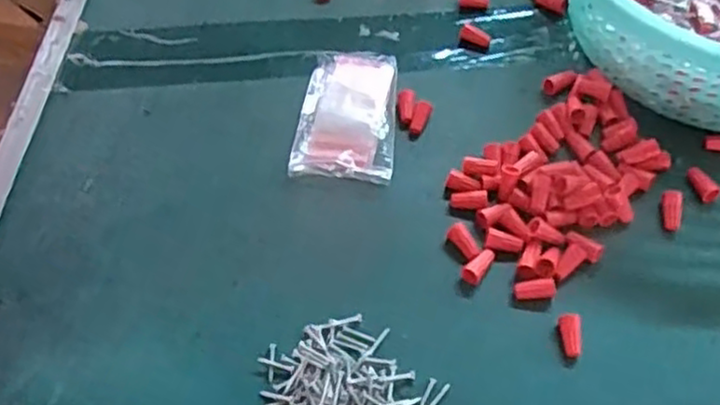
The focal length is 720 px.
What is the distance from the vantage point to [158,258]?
446mm

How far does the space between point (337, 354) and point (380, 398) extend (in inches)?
1.34

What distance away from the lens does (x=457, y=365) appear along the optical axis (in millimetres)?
401

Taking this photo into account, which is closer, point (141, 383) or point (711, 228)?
point (141, 383)

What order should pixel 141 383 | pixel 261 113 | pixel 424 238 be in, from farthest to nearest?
pixel 261 113 > pixel 424 238 > pixel 141 383

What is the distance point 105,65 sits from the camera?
0.54 meters

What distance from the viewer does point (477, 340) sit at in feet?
1.35

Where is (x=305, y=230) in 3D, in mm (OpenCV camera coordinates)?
(-34, 17, 451)

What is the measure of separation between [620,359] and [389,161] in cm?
18.4

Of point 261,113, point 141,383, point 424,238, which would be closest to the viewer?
point 141,383

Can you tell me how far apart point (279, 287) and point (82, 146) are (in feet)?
0.59

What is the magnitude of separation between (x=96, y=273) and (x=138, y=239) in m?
0.03

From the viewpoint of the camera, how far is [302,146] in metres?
0.48

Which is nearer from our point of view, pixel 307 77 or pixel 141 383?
pixel 141 383

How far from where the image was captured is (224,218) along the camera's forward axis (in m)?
0.46

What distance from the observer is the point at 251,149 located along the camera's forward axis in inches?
19.26

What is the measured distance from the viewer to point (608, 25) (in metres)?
0.46

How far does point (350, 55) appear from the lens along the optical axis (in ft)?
1.71

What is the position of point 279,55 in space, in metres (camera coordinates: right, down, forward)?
(-0.060, -0.108, 0.535)

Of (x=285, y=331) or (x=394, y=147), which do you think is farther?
(x=394, y=147)

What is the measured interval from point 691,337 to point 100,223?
1.187 feet

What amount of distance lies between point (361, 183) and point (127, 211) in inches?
5.99

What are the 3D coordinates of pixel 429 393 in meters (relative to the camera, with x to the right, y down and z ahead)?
(0.038, 0.103, 0.393)
